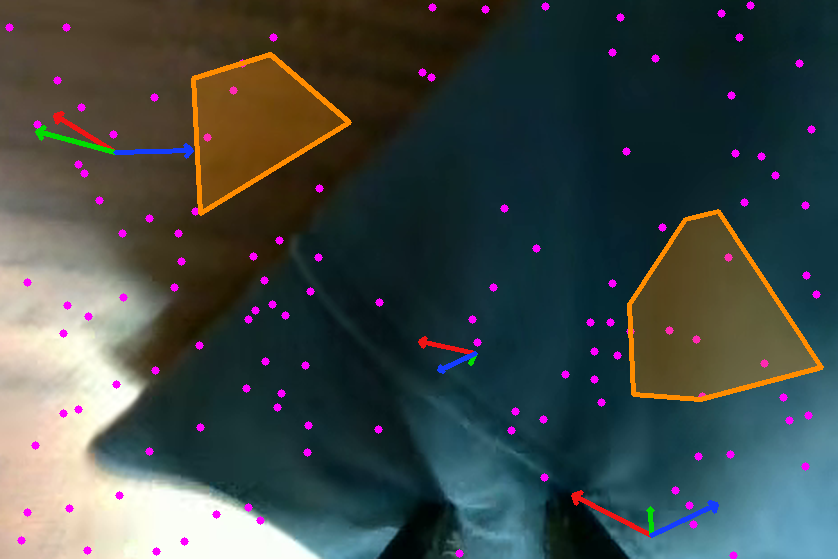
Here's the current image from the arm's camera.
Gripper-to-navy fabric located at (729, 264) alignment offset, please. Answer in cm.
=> The move is 3.9 cm right and 3.8 cm up.
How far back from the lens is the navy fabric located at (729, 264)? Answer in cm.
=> The depth is 9.6 cm.
